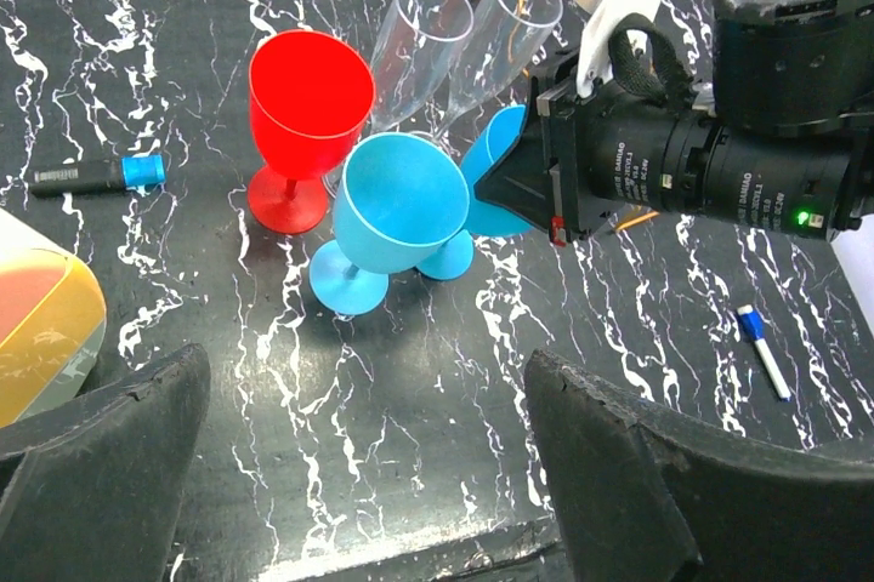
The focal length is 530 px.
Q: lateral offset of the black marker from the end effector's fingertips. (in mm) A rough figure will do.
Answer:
Left 234 mm.
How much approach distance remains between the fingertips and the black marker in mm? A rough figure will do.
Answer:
Around 273 mm.
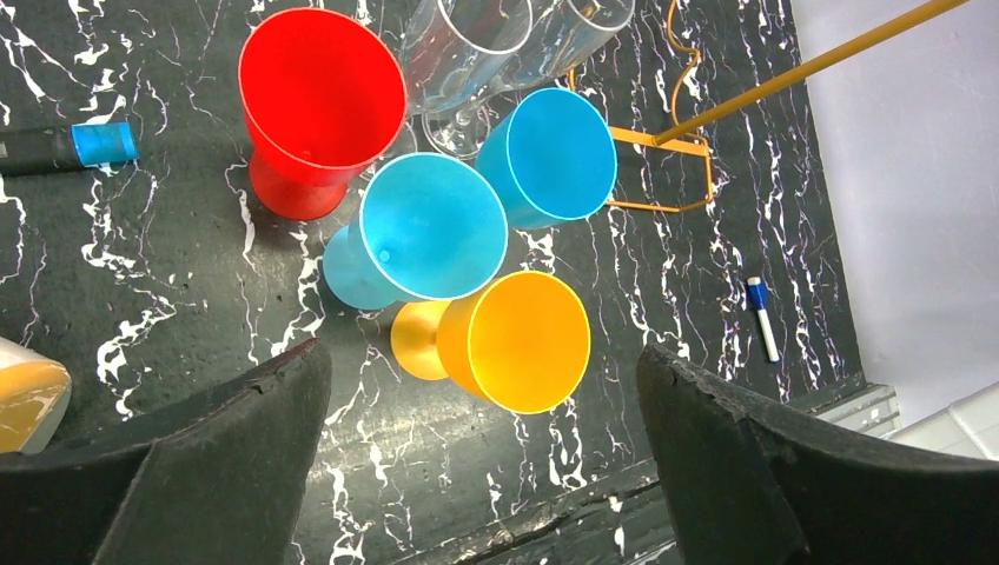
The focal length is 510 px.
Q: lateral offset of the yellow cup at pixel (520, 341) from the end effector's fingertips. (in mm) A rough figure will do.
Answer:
Right 23 mm.
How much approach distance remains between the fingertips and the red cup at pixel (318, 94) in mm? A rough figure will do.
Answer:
Around 211 mm.
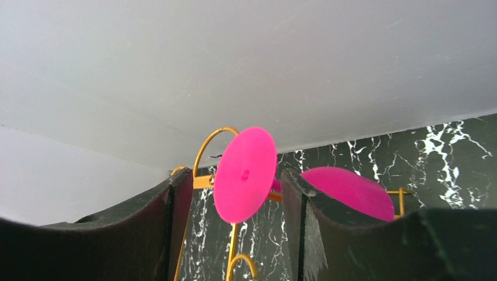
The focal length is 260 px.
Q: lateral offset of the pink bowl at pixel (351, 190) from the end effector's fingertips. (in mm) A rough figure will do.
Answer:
Right 107 mm.
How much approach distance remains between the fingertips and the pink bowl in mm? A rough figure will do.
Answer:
Around 37 mm.
